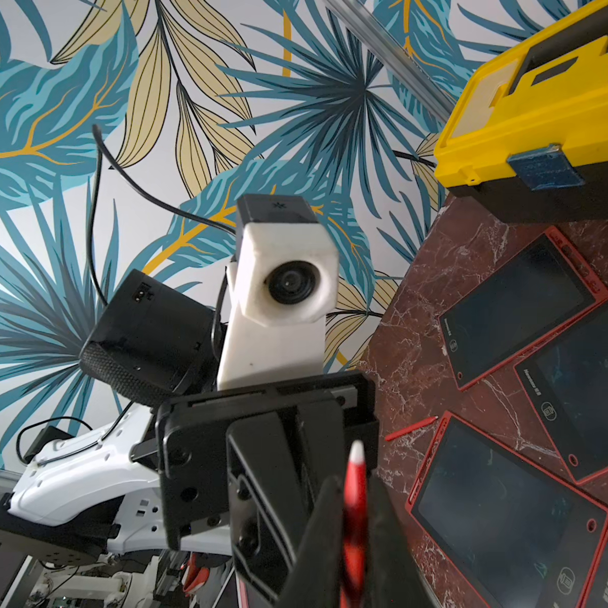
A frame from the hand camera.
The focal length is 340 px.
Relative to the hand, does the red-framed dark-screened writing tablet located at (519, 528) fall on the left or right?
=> right
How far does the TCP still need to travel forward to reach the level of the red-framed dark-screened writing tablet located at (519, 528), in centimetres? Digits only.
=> 16.2
